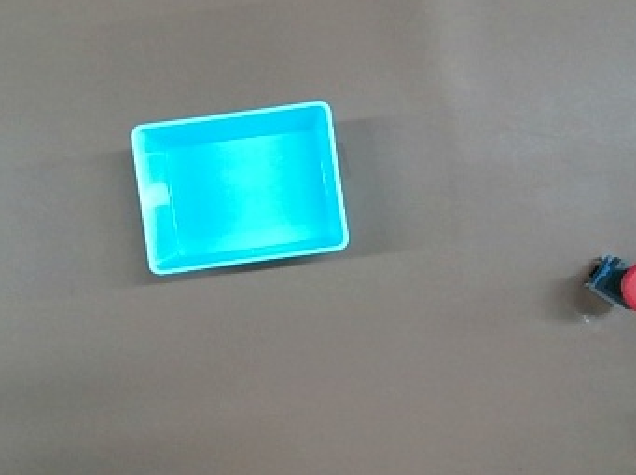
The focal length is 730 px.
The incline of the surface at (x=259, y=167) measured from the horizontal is 1 deg.
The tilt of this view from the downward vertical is 1 deg.
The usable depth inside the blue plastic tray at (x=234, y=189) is 6.8 centimetres.
